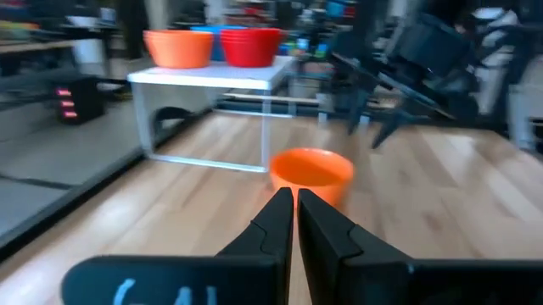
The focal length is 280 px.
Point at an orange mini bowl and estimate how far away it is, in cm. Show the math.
Position in the image: (180, 47)
Edge pixels: (148, 49), (210, 49)
Span in the image = 210 - 148 = 62 px
Actual span ≈ 10.6 cm
Distance from the camera = focal length × actual span / span in the image = 280 × 10.6 / 62 = 47.9 cm
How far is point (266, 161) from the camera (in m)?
0.460
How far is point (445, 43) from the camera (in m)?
0.248
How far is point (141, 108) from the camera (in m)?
0.458
